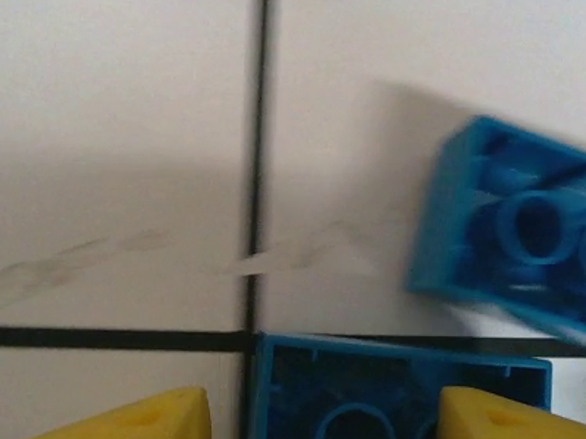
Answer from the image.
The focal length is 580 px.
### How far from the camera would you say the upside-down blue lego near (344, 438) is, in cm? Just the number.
10.2

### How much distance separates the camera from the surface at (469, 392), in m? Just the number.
0.085

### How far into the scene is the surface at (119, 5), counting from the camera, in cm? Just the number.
11.8

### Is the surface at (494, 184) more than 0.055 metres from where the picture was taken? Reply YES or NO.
YES.

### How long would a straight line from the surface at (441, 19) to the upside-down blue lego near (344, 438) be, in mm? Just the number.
90

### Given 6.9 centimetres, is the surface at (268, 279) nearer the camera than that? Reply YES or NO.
NO.

